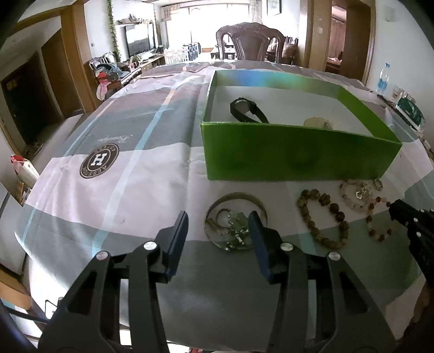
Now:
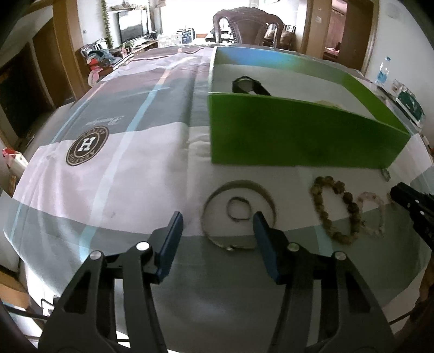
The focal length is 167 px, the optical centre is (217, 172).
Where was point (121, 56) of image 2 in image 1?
[128, 70]
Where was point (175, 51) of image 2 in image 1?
[180, 70]
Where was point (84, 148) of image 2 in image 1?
[96, 163]
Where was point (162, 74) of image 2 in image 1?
[167, 94]
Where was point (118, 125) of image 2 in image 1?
[127, 143]
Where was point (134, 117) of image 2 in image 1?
[142, 136]
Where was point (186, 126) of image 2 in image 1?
[187, 147]
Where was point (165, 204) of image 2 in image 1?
[167, 214]
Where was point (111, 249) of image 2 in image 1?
[119, 250]
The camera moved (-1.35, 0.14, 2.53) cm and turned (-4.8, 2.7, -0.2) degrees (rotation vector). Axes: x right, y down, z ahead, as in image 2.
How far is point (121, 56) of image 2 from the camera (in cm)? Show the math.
Match in image 1: (128, 70)
Lens distortion: too large to triangulate
Estimated depth ≈ 221.1 cm
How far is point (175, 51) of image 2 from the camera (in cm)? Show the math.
Match in image 1: (180, 70)
Lens distortion: too large to triangulate
Estimated depth ≈ 48.8 cm
